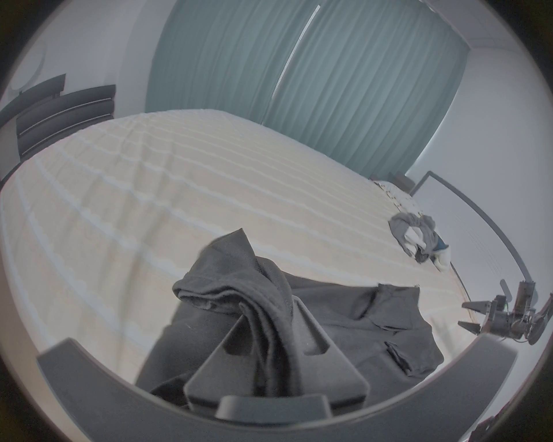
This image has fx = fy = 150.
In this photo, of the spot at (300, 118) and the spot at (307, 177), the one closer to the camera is the spot at (307, 177).
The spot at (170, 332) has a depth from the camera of four inches.
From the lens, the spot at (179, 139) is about fourteen inches away.
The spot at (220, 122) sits twenty-seven inches from the camera.
